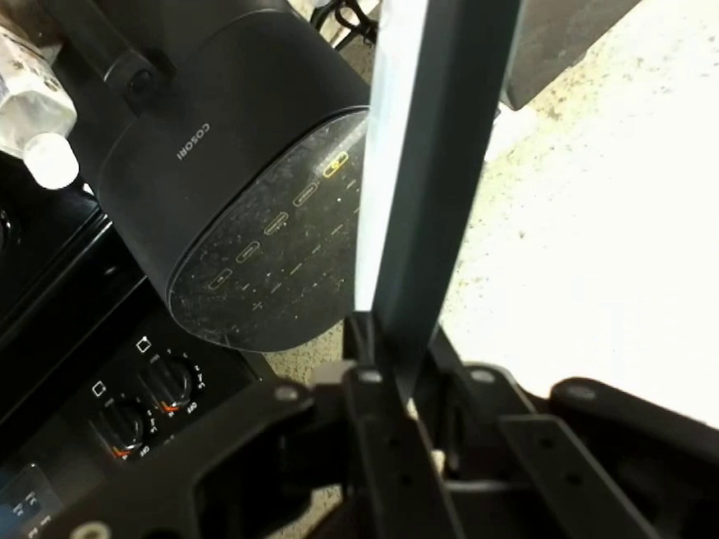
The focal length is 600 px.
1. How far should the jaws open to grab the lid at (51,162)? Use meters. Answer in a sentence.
Measured across, the lid at (51,162) comes to 0.031 meters.
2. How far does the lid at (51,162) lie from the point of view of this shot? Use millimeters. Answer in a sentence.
The camera is separated from the lid at (51,162) by 414 millimeters.
